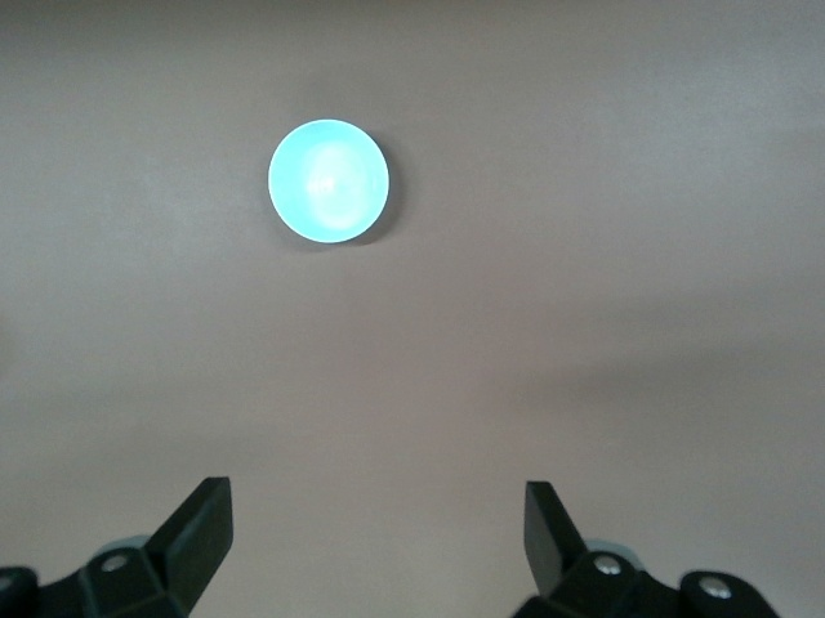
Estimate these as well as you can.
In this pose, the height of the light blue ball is 3.3 cm.
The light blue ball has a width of 12.2 cm.
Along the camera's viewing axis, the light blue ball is 52.8 cm out.
